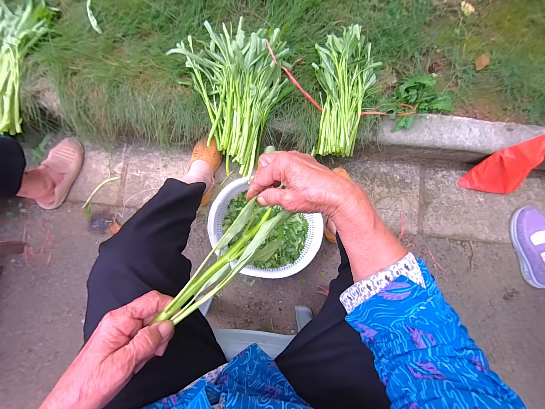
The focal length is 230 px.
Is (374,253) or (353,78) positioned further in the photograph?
(353,78)

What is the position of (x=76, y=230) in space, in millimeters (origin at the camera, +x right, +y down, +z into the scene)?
(-623, 83, 731)

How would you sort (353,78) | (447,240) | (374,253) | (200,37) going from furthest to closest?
1. (447,240)
2. (200,37)
3. (353,78)
4. (374,253)

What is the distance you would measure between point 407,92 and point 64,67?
0.975 m

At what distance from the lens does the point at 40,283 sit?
70.4 centimetres

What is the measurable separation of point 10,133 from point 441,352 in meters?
1.059

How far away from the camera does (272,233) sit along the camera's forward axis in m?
0.687

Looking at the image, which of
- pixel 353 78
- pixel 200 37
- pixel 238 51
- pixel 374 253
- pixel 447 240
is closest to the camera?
pixel 374 253

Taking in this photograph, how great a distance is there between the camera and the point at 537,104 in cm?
81.0

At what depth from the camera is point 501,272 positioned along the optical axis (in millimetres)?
813

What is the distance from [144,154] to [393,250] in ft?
2.631

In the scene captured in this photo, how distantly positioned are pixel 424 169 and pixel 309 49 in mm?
574

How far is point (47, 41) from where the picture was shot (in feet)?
2.144

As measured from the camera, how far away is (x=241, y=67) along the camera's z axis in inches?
23.07

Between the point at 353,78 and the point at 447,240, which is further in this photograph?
the point at 447,240

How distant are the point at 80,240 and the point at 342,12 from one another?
43.27 inches

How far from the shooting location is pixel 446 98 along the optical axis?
0.677 m

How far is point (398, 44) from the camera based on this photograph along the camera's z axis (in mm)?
729

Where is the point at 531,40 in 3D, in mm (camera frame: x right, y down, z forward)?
(945, -597, 833)

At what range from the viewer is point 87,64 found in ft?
2.086

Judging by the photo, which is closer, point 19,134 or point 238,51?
point 238,51

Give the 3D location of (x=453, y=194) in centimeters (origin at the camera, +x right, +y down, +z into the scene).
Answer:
(65.8, -3.7, 82.8)

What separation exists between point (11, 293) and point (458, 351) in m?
1.090
